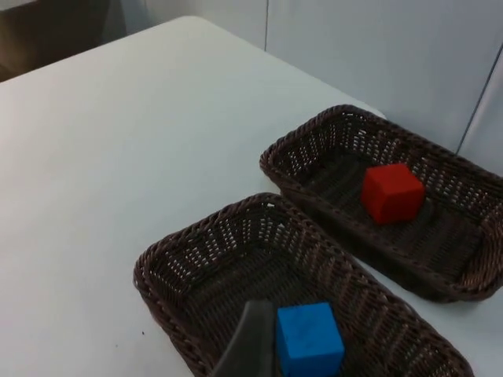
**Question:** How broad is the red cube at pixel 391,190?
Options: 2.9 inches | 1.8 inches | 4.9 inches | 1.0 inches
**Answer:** 2.9 inches

